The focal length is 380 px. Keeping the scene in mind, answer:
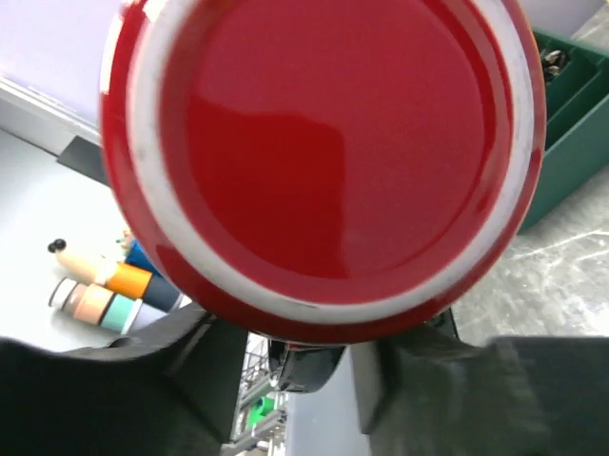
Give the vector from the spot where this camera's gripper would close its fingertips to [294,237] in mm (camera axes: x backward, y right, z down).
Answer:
(74, 2, -16)

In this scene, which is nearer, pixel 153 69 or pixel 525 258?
pixel 153 69

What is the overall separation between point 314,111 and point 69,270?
8.969 ft

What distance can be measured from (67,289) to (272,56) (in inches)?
107.60

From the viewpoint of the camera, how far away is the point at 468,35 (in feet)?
0.240

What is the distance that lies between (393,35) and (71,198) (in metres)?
3.200

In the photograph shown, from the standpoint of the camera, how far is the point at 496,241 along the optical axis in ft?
0.261

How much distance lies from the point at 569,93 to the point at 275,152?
1.918 feet

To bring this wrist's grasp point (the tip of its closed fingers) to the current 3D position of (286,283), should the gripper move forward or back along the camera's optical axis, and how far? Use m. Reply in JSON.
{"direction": "back", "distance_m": 0.075}

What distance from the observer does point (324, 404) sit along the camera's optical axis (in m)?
0.763

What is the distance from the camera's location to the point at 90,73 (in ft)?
2.385

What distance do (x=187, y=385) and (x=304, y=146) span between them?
0.171ft

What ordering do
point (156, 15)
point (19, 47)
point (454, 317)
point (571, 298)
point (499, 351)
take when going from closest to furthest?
point (499, 351) < point (156, 15) < point (571, 298) < point (454, 317) < point (19, 47)

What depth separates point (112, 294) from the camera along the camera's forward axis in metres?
2.325

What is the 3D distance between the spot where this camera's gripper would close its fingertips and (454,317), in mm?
478

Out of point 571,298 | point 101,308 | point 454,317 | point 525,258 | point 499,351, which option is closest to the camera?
point 499,351

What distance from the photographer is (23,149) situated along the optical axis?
8.942ft

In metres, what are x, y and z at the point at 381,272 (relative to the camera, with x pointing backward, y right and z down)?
(-0.076, 0.014, 0.009)

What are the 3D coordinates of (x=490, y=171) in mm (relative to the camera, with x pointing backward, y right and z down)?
(-78, 37, -12)

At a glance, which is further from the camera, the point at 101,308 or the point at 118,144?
the point at 101,308

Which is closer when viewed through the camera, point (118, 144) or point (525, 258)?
point (118, 144)

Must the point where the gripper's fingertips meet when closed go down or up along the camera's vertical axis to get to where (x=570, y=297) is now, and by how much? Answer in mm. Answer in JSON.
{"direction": "down", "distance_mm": 63}

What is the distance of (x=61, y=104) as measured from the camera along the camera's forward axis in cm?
77.4

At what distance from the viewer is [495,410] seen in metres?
0.034

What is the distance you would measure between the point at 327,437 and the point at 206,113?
75.9 centimetres

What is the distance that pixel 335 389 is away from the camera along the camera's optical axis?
2.469 ft

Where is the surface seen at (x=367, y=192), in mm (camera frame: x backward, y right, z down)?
(-76, 11, -7)
